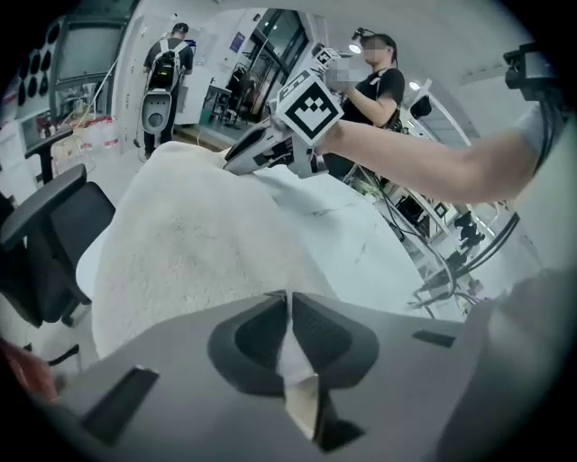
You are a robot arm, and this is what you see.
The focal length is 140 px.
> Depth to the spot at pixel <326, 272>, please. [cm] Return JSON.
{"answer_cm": 18.0}
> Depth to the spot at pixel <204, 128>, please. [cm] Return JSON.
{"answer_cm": 187.2}
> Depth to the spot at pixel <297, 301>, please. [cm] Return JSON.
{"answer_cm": 9.9}
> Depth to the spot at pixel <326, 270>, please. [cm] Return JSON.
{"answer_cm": 18.4}
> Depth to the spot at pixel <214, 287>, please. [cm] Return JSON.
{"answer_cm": 11.7}
